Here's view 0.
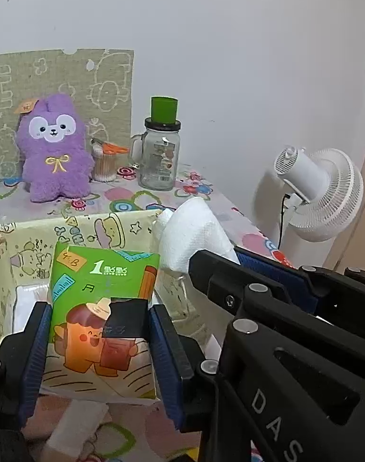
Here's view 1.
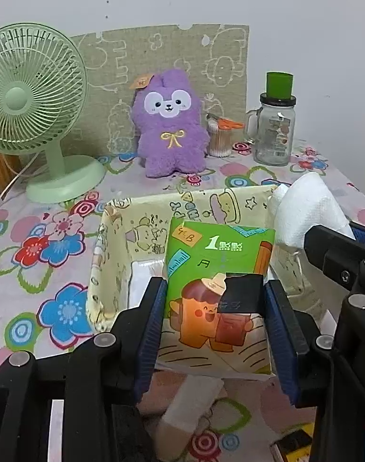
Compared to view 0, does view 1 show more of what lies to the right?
No
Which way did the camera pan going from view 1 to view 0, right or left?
Right
